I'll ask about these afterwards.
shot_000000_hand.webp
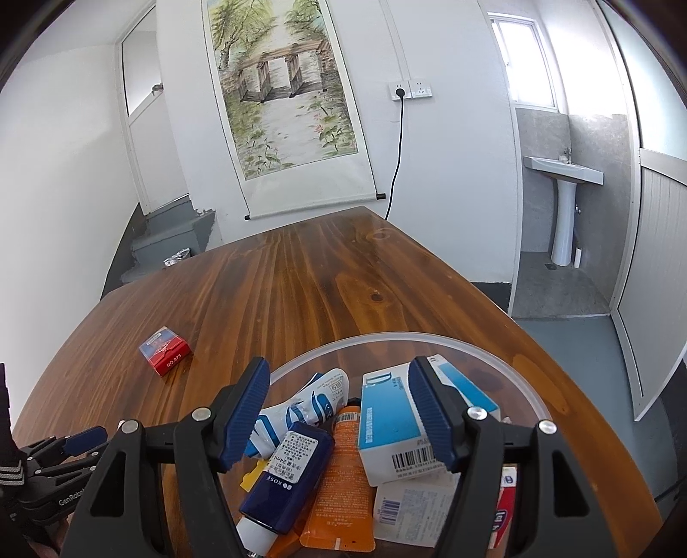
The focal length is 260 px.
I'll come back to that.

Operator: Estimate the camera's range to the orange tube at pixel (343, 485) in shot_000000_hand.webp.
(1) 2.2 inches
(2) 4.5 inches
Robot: 2
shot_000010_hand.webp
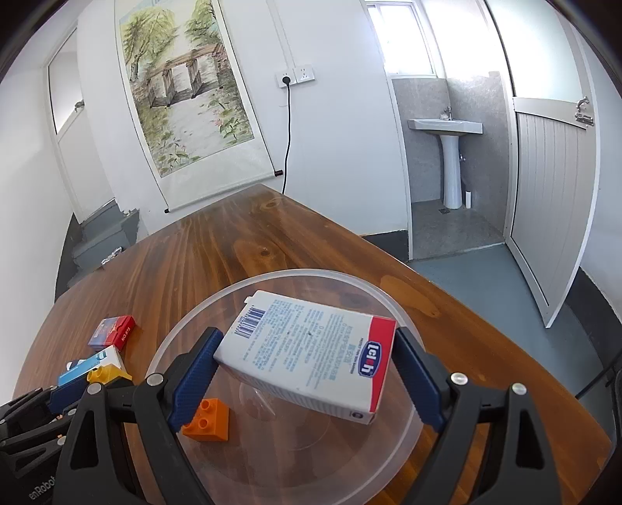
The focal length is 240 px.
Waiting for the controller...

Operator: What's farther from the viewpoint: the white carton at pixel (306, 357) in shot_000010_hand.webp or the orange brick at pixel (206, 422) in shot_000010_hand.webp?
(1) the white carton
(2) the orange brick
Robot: 2
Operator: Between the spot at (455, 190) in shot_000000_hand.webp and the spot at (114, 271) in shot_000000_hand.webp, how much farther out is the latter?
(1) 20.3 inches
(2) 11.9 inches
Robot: 1
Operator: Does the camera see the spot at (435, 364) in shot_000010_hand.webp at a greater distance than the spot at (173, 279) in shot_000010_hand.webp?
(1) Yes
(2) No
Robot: 2
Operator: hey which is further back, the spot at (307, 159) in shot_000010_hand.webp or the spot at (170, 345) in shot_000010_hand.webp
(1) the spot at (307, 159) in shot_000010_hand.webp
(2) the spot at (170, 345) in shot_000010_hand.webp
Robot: 1
